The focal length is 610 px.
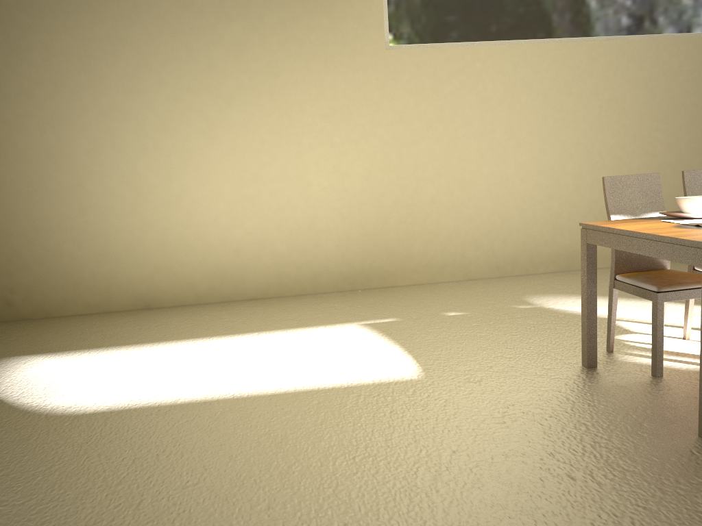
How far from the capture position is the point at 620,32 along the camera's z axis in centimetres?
592

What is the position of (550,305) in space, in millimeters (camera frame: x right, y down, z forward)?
(1559, 330, 4760)

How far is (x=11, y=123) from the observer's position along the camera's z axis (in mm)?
5219

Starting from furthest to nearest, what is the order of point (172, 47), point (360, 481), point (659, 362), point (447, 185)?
1. point (447, 185)
2. point (172, 47)
3. point (659, 362)
4. point (360, 481)

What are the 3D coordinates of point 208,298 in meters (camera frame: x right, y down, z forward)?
(-1.32, 0.33, 5.65)

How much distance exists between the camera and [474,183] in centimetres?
583

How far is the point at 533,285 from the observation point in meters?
5.54

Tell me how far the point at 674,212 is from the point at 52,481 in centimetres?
322

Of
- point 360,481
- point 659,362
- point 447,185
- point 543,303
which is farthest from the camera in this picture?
point 447,185

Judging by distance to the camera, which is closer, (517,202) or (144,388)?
(144,388)

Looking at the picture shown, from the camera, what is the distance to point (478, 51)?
5653 mm

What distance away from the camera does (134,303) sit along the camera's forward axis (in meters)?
5.57

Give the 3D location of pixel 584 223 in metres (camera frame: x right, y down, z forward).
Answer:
(1.23, -0.21, 3.19)

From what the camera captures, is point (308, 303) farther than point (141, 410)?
Yes

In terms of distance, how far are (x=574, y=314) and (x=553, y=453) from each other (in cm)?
224

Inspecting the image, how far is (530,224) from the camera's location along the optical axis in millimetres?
5962

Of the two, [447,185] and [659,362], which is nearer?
[659,362]

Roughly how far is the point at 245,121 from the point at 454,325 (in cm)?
266

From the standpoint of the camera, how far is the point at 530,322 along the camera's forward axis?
4.31 metres

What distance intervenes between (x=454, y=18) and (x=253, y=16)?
186cm

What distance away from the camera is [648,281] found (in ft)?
10.4

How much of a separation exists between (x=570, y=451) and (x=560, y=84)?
435 centimetres

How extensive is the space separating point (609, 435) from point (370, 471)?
1006 mm
